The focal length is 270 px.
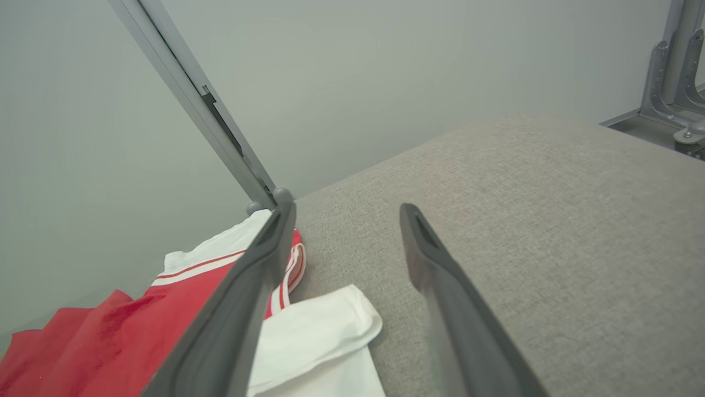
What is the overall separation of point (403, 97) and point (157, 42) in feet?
1.542

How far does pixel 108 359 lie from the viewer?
0.676 ft

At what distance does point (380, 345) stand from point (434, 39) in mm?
558

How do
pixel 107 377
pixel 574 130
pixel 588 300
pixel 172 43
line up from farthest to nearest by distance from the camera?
pixel 172 43, pixel 574 130, pixel 107 377, pixel 588 300

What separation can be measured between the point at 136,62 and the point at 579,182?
25.66 inches

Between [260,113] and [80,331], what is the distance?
1.440ft

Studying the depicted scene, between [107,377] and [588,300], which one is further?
[107,377]

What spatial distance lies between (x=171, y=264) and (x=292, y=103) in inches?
14.72

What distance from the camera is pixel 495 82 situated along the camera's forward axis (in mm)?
581

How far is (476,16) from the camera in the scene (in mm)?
510

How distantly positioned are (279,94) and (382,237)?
42.8 cm

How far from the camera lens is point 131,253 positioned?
64.6 centimetres

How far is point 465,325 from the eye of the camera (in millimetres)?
63

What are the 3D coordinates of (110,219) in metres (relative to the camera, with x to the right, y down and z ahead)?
(-0.546, 0.056, 0.594)

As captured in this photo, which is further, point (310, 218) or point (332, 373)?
point (310, 218)

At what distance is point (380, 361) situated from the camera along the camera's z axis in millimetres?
150

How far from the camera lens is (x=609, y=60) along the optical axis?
0.575 meters

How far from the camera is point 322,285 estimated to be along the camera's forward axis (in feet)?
0.677

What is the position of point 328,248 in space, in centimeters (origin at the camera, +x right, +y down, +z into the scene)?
(-2.0, 4.7, 23.9)

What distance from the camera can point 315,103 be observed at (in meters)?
0.559

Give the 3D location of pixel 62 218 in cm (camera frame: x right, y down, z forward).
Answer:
(-64.6, 5.2, 57.3)

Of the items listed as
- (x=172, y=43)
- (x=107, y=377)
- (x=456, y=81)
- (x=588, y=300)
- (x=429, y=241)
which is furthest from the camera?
(x=456, y=81)

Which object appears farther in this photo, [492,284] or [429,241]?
[492,284]
